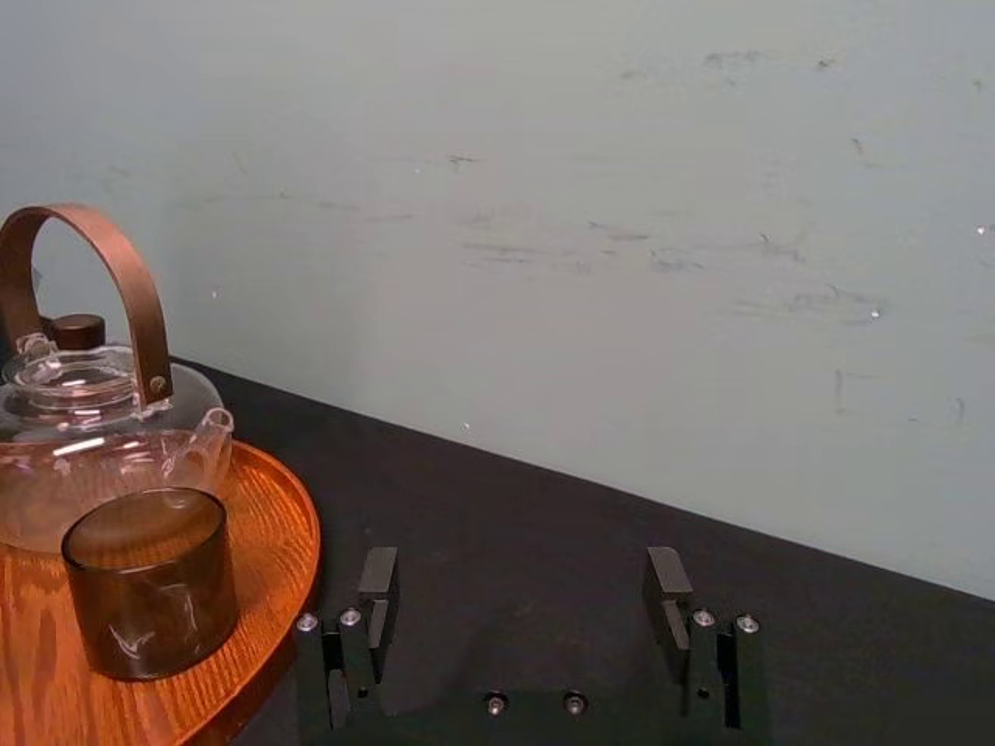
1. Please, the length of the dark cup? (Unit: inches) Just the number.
3.4
